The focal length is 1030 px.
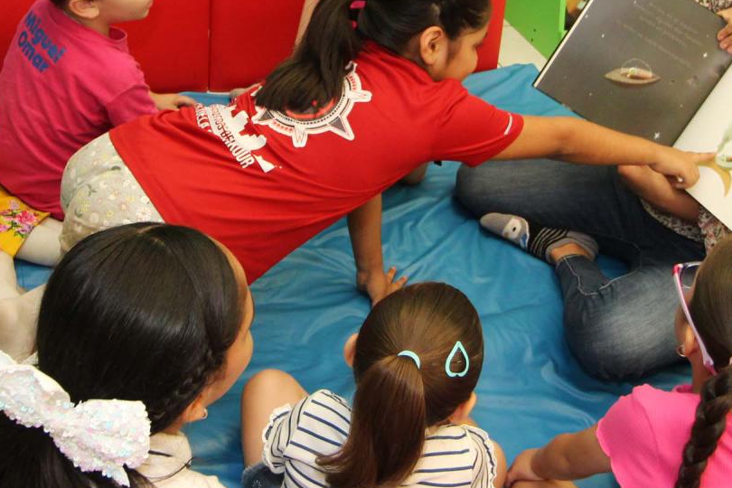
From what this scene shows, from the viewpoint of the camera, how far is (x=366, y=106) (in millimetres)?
1621

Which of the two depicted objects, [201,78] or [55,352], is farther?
[201,78]

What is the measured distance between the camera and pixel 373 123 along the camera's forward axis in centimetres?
163

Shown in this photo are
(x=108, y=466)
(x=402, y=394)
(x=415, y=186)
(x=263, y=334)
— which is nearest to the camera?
(x=108, y=466)

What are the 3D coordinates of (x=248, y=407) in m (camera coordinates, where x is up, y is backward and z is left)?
(-0.26, -1.67, 0.19)

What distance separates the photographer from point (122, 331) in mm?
941

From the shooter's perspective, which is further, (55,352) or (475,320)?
(475,320)

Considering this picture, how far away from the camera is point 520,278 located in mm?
2210

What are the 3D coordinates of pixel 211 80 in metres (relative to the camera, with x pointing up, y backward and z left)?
(0.42, -2.63, 0.40)

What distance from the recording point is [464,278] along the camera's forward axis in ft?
7.17

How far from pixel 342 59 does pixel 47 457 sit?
917 millimetres

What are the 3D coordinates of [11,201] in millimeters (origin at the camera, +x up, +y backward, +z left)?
(84, -2002, 699)

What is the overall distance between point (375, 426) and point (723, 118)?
1126mm

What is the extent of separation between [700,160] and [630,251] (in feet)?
1.13

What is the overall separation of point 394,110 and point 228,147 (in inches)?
10.7

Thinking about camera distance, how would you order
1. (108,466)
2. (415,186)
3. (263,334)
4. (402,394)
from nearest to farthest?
(108,466), (402,394), (263,334), (415,186)

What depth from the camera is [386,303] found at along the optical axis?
1.24 metres

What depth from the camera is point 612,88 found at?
2.09 m

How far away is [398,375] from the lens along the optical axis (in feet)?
3.79

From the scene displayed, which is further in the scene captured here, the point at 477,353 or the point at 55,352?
the point at 477,353

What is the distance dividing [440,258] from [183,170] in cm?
77

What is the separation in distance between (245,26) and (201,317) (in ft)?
5.64

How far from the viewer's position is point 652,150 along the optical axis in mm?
1886
